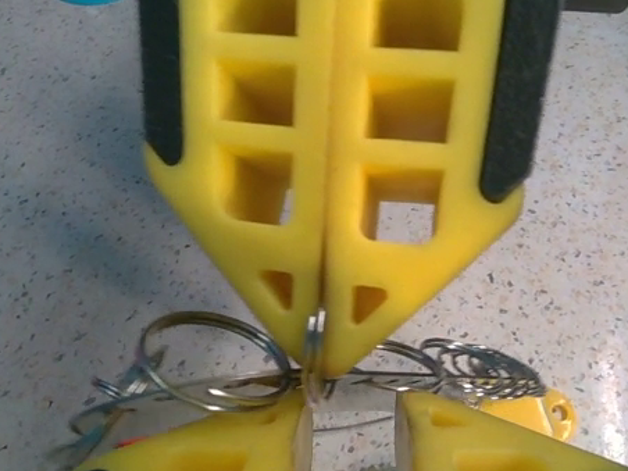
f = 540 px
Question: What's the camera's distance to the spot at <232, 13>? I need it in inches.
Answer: Around 2.7 inches

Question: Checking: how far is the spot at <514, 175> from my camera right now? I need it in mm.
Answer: Around 63 millimetres

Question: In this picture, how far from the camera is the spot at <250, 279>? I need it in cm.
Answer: Around 7.5 centimetres

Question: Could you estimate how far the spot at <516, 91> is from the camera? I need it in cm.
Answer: Around 6.1 centimetres

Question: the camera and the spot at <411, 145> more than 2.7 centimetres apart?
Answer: Yes

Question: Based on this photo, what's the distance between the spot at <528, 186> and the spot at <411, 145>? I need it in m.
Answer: Around 0.241 metres

